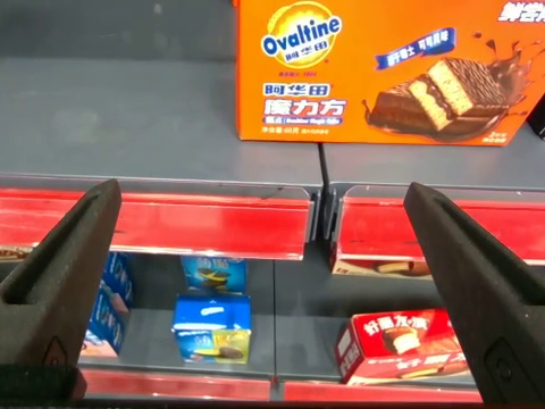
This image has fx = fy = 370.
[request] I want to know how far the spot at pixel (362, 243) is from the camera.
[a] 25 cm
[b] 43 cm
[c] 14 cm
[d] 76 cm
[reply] a
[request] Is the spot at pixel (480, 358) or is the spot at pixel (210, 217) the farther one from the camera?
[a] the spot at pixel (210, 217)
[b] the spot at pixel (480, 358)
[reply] a
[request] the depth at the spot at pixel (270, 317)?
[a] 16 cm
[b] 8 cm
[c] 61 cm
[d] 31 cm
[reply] c
